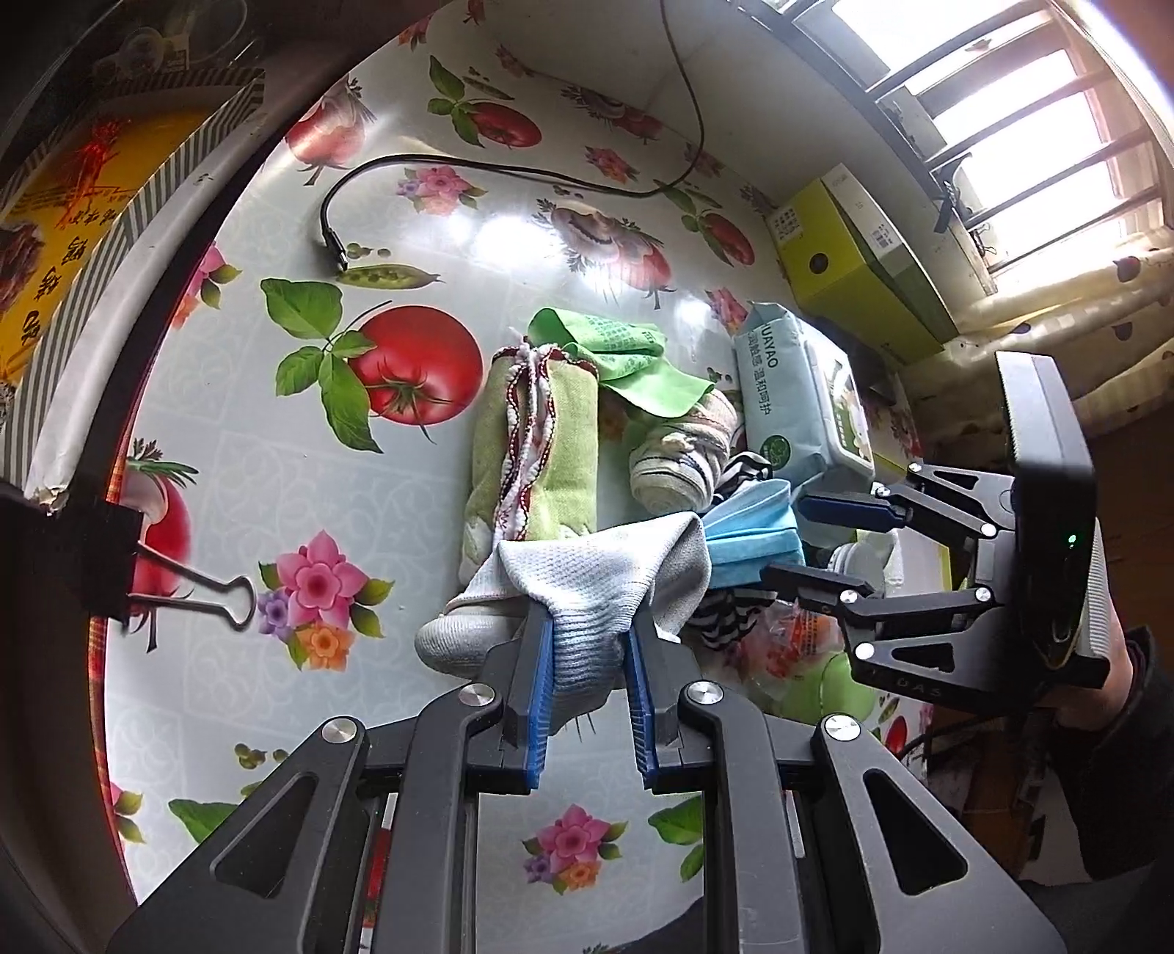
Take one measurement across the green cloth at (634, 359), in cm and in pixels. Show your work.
Physical size ≈ 9.5 cm
Edges: (549, 308), (699, 398)
Apparent size = √((699 - 549)² + (398 - 308)²) = 175 px
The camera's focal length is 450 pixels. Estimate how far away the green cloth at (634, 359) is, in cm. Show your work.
Depth = focal length · physical size / apparent size = 450 · 9.5 / 175 = 24.4 cm
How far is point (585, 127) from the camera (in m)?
0.334
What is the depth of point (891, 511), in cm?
18.8
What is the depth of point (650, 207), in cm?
33.7
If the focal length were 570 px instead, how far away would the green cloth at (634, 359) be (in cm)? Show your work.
Depth = focal length · physical size / apparent size = 570 · 9.5 / 175 = 30.9 cm
